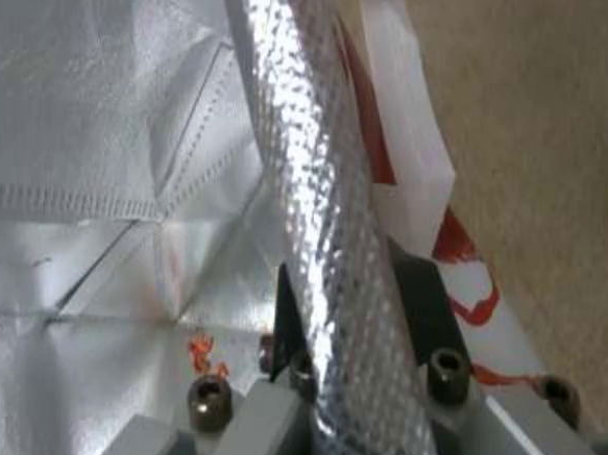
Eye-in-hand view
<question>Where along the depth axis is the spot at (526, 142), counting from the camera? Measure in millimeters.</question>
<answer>635mm, roughly.</answer>
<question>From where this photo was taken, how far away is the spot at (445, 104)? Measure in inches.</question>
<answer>About 27.9in from the camera.</answer>
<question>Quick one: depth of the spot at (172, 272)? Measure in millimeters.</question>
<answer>300mm, roughly.</answer>
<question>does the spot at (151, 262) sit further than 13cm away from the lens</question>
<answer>yes</answer>
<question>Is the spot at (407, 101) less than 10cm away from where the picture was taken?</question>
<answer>no</answer>
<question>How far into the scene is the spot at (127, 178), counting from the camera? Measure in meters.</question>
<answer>0.275m from the camera.</answer>
